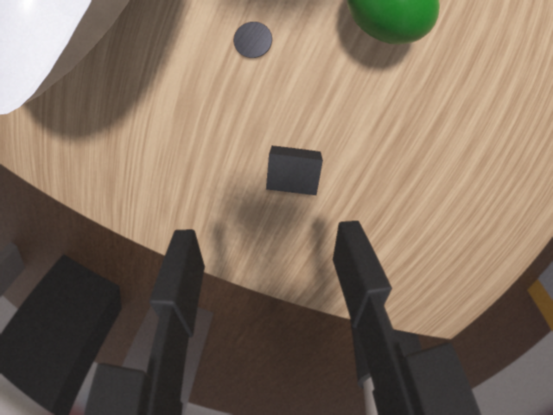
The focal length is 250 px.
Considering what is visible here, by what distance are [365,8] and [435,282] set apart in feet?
0.65

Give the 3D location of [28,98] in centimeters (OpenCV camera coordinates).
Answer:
(-10.2, -4.5, 6.2)

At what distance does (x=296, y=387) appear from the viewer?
84.72 inches

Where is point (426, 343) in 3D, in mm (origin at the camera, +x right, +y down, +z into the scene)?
(1224, 1111, 1623)

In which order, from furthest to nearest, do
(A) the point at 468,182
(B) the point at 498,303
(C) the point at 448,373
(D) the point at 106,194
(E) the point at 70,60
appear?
(B) the point at 498,303, (D) the point at 106,194, (A) the point at 468,182, (E) the point at 70,60, (C) the point at 448,373

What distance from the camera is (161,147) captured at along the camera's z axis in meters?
0.14

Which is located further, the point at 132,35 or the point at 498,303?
the point at 498,303

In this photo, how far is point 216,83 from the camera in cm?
11.7

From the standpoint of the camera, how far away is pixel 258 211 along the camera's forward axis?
154mm

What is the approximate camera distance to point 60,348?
943 millimetres

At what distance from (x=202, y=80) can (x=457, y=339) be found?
98.69 inches

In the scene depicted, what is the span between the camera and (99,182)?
153 millimetres

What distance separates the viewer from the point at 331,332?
5.039 ft

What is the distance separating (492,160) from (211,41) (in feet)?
0.59

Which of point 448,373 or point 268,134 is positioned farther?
point 268,134

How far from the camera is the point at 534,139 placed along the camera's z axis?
0.11m

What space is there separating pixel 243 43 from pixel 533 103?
7.30 inches
